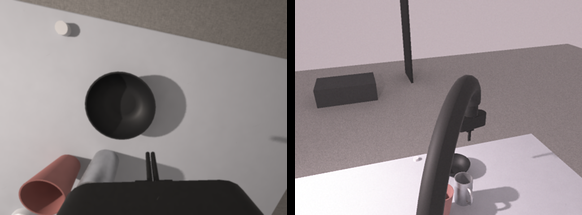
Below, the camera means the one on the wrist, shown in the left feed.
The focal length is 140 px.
For the fingertips to be even with the bowl, the arm must advance fifteen centimetres.
If you compare the cup at (46, 192) and the mug at (101, 168), the one nearest the gripper jaws is the mug.
Projected onto the approach axis, the distance from the fingertips to the cap comes to fifteen centimetres.
Seen from the hand camera, aiming at the cap calls for a shift up.
Relative to my fingers, the bowl is on my left.
The TCP must translate sideways to align with the cap, by sixteen centimetres to the left.
